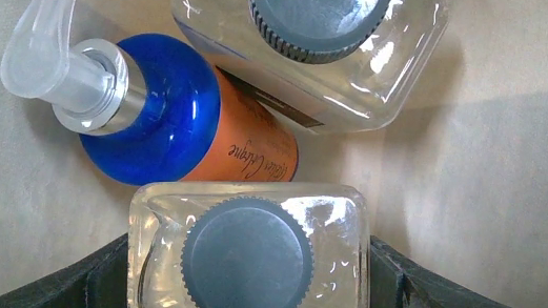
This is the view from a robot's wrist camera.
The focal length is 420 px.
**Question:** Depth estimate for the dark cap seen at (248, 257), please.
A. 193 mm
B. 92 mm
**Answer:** B.

